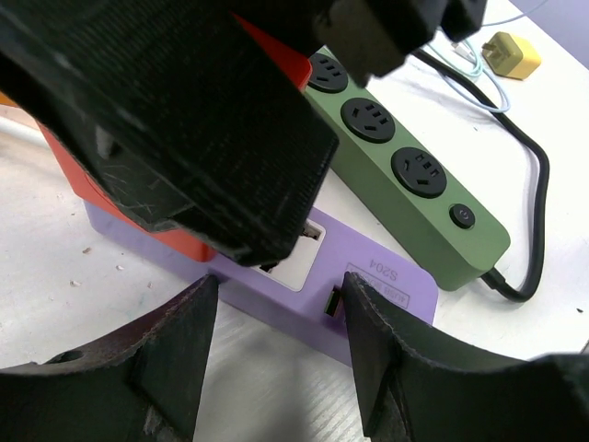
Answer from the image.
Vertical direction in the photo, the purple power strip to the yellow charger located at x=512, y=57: up.
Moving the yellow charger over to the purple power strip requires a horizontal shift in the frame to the left.
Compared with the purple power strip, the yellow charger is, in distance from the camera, farther.
